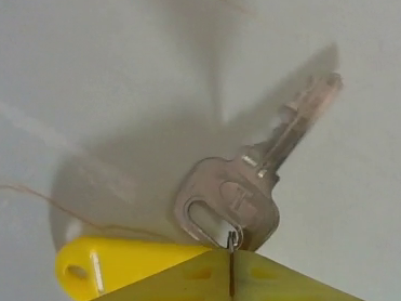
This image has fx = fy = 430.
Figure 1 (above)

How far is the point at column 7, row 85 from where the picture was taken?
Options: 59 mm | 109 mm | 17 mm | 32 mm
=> 109 mm
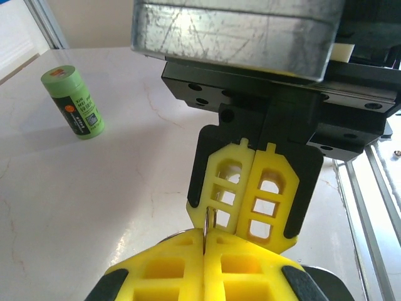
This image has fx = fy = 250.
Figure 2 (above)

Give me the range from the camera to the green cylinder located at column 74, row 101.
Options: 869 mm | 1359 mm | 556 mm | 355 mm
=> 355 mm
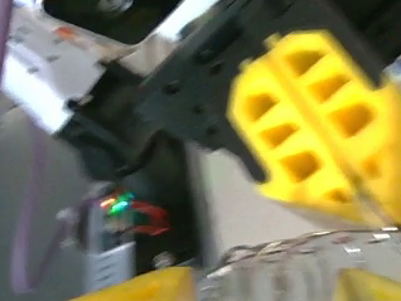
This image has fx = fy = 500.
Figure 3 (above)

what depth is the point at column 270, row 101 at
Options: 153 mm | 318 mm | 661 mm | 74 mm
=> 153 mm
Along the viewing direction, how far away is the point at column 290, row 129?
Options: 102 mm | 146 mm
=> 146 mm
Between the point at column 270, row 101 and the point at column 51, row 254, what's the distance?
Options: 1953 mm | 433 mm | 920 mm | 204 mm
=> 433 mm
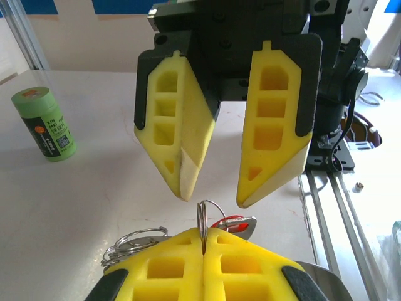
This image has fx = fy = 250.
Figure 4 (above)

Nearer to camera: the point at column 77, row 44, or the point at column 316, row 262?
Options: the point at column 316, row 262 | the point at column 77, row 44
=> the point at column 316, row 262
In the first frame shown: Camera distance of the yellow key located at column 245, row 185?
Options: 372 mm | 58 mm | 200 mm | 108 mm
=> 108 mm
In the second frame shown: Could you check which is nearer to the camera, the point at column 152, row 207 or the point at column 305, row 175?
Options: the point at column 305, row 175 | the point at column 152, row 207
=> the point at column 305, row 175
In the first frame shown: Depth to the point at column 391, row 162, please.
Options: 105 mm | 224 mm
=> 105 mm
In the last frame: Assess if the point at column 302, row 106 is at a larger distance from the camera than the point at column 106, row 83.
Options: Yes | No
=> No
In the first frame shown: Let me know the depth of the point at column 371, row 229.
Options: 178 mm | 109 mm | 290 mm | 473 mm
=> 109 mm
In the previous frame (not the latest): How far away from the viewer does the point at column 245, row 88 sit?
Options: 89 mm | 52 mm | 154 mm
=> 154 mm
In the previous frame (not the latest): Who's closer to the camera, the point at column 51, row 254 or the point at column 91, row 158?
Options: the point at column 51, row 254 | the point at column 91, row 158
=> the point at column 91, row 158
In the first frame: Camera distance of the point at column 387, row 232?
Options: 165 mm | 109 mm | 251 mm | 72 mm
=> 109 mm
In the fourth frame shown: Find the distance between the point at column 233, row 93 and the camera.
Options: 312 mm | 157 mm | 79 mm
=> 157 mm
